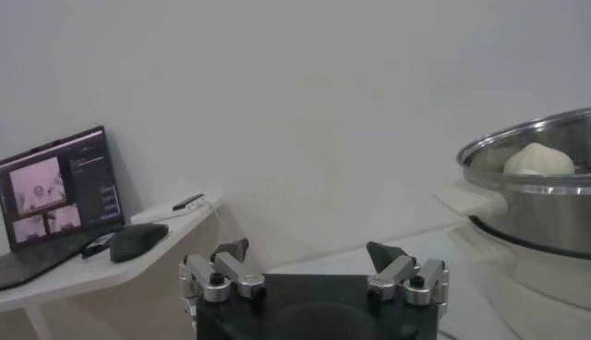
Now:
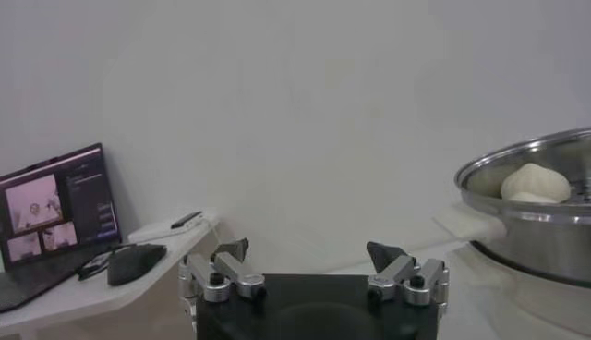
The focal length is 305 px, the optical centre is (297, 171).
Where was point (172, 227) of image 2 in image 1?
[173, 209]
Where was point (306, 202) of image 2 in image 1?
[307, 186]
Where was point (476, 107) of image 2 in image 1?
[481, 90]
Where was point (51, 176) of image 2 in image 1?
[54, 159]
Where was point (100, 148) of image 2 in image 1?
[102, 130]
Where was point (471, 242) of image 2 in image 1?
[471, 218]
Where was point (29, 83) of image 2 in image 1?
[30, 65]
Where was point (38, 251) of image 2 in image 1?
[43, 233]
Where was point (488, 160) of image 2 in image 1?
[491, 140]
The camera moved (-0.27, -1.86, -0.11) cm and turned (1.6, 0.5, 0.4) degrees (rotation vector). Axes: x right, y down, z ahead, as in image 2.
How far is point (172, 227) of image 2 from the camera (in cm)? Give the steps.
Match in image 1: (173, 209)
Lens distortion: small
Without the rotation = (173, 209) rotated by (-1.6, -0.5, -0.4) degrees = (170, 219)
Disparity in y = 219 - 227 = -8 px, too small to triangulate
Depth by eye ≈ 64.5 cm
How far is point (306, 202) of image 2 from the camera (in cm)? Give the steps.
Match in image 1: (307, 186)
Lens distortion: small
Without the rotation = (307, 186) rotated by (-1.6, -0.5, -0.4) degrees = (304, 194)
Disparity in y = 194 - 202 = -8 px, too small to triangulate
Depth by eye ≈ 69.6 cm
